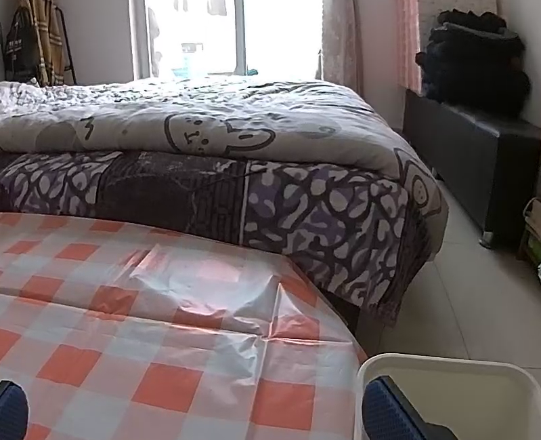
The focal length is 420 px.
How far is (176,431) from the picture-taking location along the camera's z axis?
0.32 m

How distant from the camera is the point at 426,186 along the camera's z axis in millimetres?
747

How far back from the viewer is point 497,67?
1.57 metres

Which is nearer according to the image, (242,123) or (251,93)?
(242,123)

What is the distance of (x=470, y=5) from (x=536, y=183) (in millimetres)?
1184

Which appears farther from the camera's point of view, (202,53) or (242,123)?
(202,53)

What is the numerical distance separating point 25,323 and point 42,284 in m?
0.08

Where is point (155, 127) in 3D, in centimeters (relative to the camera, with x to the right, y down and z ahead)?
(-21.7, -18.2, 77.5)

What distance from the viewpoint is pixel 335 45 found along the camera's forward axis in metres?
2.33

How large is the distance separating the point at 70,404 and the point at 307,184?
1.588 feet

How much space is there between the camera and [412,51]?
6.660ft

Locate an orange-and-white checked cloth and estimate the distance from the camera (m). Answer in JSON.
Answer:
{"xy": [96, 384], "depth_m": 0.360}

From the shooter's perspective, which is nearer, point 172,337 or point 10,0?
point 172,337

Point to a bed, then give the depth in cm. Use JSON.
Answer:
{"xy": [137, 158], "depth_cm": 76.1}

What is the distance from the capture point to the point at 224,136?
0.75 metres

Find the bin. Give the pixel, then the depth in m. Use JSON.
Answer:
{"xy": [536, 417], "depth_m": 0.348}

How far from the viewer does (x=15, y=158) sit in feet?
2.67

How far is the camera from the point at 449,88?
165.4cm

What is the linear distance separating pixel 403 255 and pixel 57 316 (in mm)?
538

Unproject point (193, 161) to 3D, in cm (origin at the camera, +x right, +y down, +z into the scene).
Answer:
(-13.4, -10.6, 72.8)
